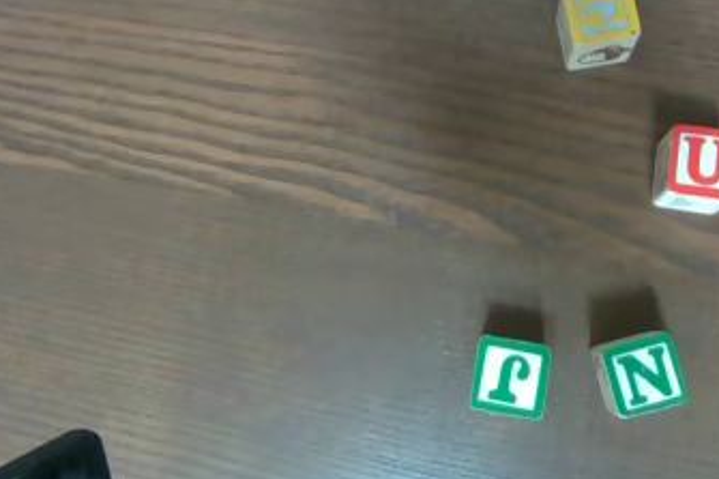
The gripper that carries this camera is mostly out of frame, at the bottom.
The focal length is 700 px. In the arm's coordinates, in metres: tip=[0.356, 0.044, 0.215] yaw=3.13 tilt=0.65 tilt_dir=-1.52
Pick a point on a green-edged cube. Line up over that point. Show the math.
Green-edged cube: at (511, 361)
Where the gripper would land: (464, 396)
Gap right in the image ~ 0.021 m
Gap up in the image ~ 0.015 m
Image right, in the arm's axes = (cos(yaw), sin(yaw)) = (cos(3.13), sin(3.13)) = (-1.000, 0.012)
Image up, in the arm's axes = (-sin(yaw), cos(yaw)) = (-0.012, -1.000)
Move = gap right * image right + gap up * image up = 0.021 * (-1.000, 0.012) + 0.015 * (-0.012, -1.000) = (-0.021, -0.015) m
Goal = tip + move = (0.356, 0.044) + (-0.021, -0.015) = (0.335, 0.029) m
Length of the move = sqrt((-0.021)**2 + (-0.015)**2) = 0.026 m
Lined up already (within 0.02 m)? 0.026 >= 0.02, so no
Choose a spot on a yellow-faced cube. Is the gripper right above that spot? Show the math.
Yellow-faced cube: at (597, 9)
Where the gripper would land: (464, 396)
Gap right in the image ~ 0.060 m
Gap up in the image ~ 0.170 m
Image right, in the arm's axes = (cos(yaw), sin(yaw)) = (cos(3.13), sin(3.13)) = (-1.000, 0.012)
Image up, in the arm's axes = (-sin(yaw), cos(yaw)) = (-0.012, -1.000)
Move = gap right * image right + gap up * image up = 0.060 * (-1.000, 0.012) + 0.170 * (-0.012, -1.000) = (-0.062, -0.169) m
Goal = tip + move = (0.356, 0.044) + (-0.062, -0.169) = (0.294, -0.125) m
Length of the move = sqrt((-0.062)**2 + (-0.169)**2) = 0.180 m
Lined up (within 0.02 m)? 0.180 >= 0.02, so no
